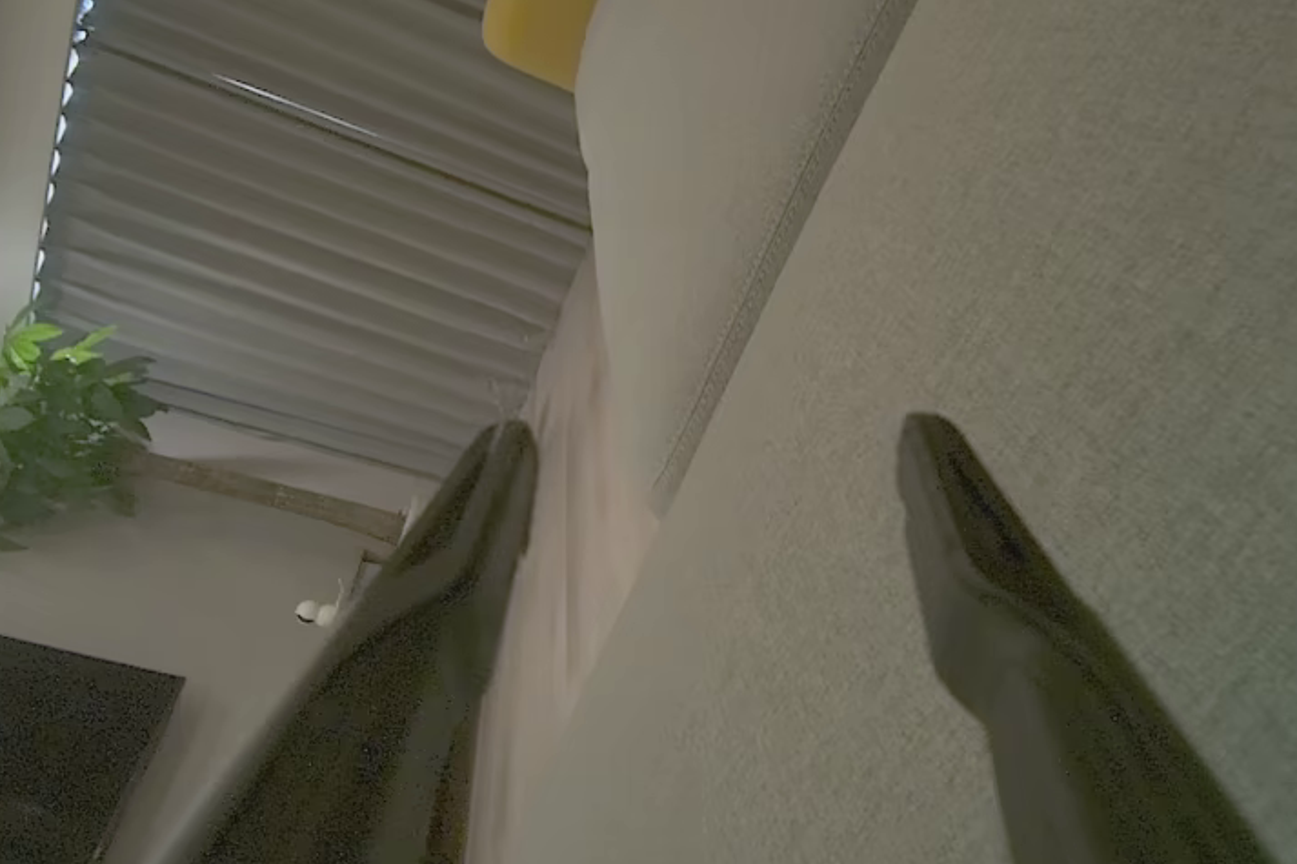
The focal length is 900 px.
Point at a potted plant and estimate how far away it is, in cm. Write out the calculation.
Location: (42, 435)
Opposite edges: (14, 551), (63, 345)
Apparent span = sqrt((63 - 14)**2 + (551 - 345)**2) = 212 px
Real span ~ 71.1 cm
Distance = focal length * real span / apparent span = 900 * 71.1 / 212 = 301.8 cm
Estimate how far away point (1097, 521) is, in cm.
18.0
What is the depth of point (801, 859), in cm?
23.3
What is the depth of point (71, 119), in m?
3.410
